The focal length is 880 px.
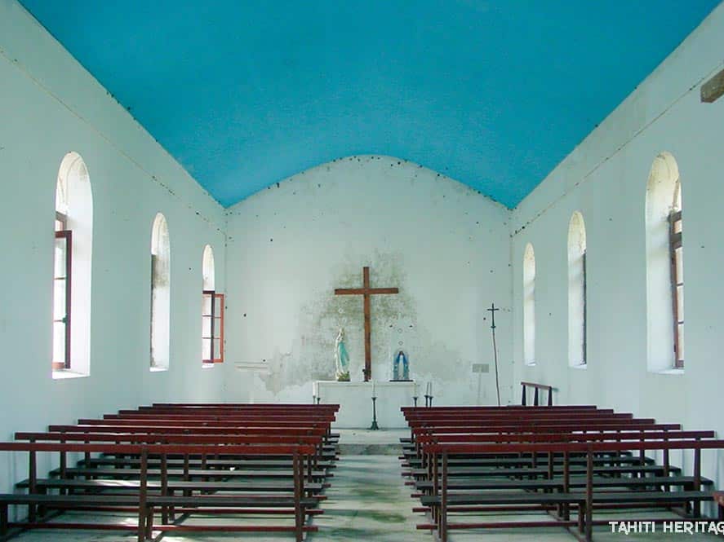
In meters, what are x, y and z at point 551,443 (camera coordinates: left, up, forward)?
(-1.32, -1.21, 6.11)

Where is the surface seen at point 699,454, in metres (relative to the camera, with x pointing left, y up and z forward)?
(-2.53, -1.38, 6.60)

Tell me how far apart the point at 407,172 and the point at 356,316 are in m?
2.79

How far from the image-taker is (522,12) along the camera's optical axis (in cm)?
801

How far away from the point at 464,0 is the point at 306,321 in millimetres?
8740

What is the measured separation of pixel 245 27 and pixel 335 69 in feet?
7.13

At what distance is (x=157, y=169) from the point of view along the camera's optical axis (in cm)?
1132

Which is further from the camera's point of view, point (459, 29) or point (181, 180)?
point (181, 180)

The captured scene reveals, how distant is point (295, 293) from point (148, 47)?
26.4 ft

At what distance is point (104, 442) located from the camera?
7.07 meters

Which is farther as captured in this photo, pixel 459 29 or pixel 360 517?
pixel 459 29

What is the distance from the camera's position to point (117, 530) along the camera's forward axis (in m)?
6.38

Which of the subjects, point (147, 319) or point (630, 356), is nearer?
point (630, 356)

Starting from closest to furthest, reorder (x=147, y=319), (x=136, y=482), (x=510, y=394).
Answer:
(x=136, y=482) → (x=147, y=319) → (x=510, y=394)

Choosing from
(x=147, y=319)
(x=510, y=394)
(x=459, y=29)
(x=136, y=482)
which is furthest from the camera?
(x=510, y=394)

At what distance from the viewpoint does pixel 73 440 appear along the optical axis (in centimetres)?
695

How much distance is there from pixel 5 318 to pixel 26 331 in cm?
43

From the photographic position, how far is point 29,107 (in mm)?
7322

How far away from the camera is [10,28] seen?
689cm

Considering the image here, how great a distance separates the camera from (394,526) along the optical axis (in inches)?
276

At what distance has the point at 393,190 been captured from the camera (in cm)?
1596

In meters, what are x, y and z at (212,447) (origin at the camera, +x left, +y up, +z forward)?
(1.04, -1.24, 6.11)

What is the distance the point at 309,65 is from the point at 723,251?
5376 millimetres
